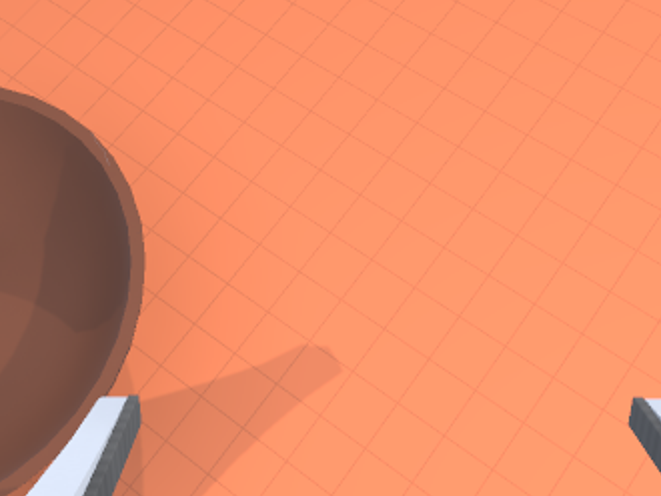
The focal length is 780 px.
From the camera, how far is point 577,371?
0.573 feet

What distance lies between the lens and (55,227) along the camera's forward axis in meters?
0.192

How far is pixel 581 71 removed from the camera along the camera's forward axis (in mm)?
205

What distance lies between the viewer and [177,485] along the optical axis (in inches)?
6.77

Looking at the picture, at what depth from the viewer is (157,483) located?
17.2 centimetres

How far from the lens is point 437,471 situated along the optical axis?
16.9cm

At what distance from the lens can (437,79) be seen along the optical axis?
0.682 ft

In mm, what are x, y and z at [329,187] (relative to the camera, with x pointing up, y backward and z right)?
(15, -198, 0)

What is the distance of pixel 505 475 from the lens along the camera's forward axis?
0.548 feet

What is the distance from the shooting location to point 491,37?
21.2 cm
